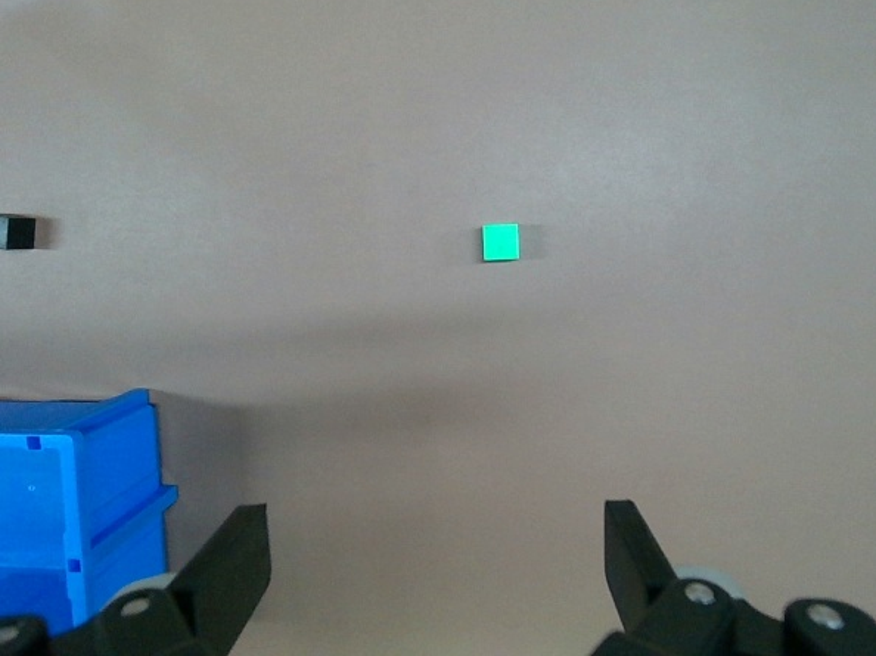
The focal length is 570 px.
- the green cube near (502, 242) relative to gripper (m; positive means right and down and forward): (0.041, -0.074, 0.417)
